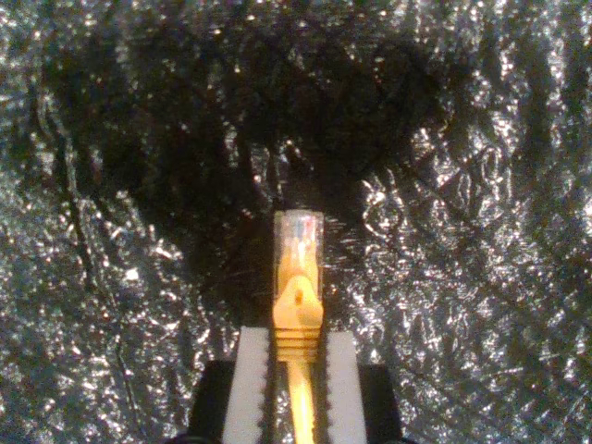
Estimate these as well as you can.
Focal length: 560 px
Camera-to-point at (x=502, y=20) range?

11.9 cm

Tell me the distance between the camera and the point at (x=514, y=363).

16.9 cm

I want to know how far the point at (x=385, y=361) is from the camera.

16.1 cm

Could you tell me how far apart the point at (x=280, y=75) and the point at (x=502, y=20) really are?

4.8 cm

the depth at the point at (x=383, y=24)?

11.5 cm

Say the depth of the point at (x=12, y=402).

14.5 cm

